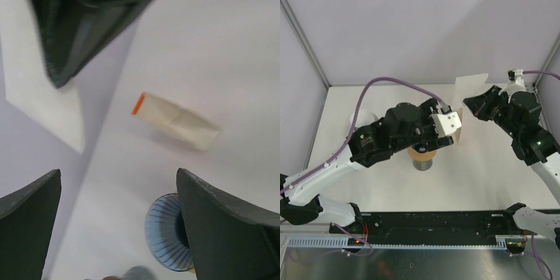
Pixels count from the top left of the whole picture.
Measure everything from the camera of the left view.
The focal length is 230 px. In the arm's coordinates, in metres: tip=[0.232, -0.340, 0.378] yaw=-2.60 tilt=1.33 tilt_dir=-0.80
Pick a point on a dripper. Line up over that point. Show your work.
Dripper: pixel (164, 232)
Spot straight below the gripper: (268, 206)
Error right in the picture ≈ -0.104 m
Error up in the picture ≈ -0.039 m
Picture right, in the arm's axes = (cos(yaw), sin(yaw)) = (cos(-2.60), sin(-2.60)) = (-0.857, -0.516)
Picture up, in the arm's axes = (-sin(yaw), cos(yaw)) = (0.516, -0.857)
Move = error right · picture right + error up · picture up = -0.104 · (-0.857, -0.516) + (-0.039) · (0.516, -0.857) = (0.069, 0.087) m
New position = tip + move = (0.232, -0.340) + (0.069, 0.087) = (0.301, -0.253) m
Distance to move = √(0.069² + 0.087²) = 0.111 m
Lined up before moving (within 0.02 m)? 0.111 ≥ 0.02, so no
